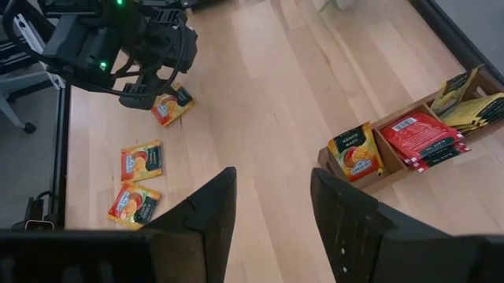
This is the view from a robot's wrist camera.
[INFO] the narrow wooden box at (485, 86) lateral offset from jaws: right 30.5 centimetres
[INFO] measured fingertip distance to the red sachet at (419, 134): 30.3 centimetres
[INFO] forward end effector travel left to the narrow wooden box at (485, 86): 25.2 centimetres
